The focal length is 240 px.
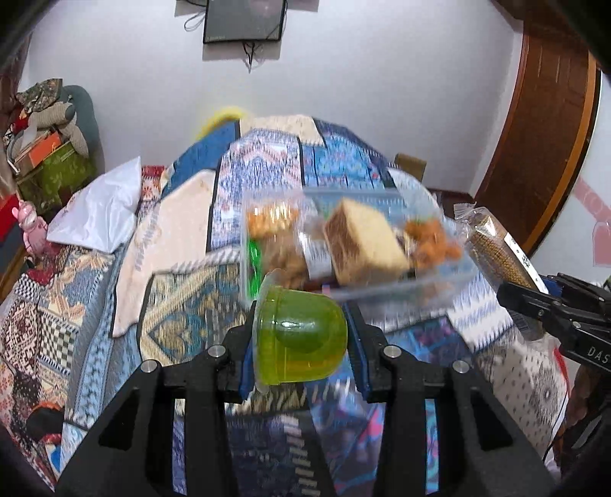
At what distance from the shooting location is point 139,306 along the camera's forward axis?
0.22 m

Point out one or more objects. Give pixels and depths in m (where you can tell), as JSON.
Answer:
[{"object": "green jelly cup", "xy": [300, 338], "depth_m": 0.087}, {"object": "clear plastic box", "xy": [439, 285]}, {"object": "patterned quilt", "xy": [183, 306], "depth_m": 0.234}, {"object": "wooden door", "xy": [546, 126]}, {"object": "wrapped cake slice", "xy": [363, 245], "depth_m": 0.177}, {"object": "white pillow", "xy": [99, 207]}]

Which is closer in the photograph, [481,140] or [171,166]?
[171,166]

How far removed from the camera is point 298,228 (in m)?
0.23

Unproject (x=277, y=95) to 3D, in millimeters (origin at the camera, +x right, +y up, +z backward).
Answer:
(-158, 841, -1103)

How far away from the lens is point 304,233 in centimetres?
21.9

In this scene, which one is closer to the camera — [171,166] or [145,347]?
[145,347]

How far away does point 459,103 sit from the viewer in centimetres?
122.2

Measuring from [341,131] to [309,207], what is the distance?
14.35 inches

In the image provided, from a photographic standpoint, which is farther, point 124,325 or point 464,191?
point 464,191

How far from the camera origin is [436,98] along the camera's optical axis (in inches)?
46.98

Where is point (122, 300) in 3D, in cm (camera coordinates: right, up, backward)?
(-25.9, -7.5, -24.9)

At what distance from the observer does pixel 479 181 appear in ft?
5.58

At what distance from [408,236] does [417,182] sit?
0.42 metres

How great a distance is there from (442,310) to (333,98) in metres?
1.31

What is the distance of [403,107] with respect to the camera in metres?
1.24

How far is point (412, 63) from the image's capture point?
1014mm

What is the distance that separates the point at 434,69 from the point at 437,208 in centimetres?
128.6
